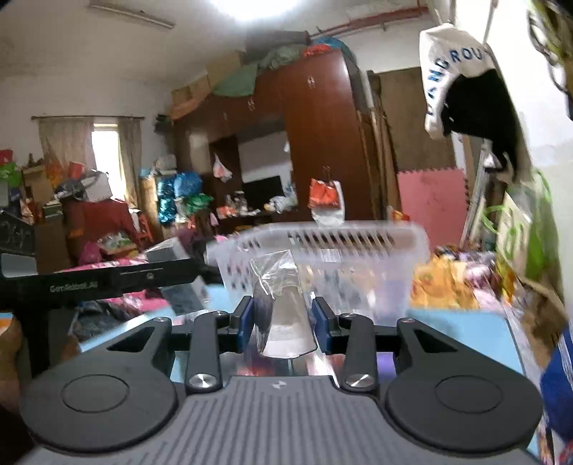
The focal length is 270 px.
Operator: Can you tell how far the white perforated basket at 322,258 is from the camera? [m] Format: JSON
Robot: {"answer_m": 0.26}
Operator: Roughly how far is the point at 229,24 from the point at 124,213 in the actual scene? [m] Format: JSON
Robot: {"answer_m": 2.66}
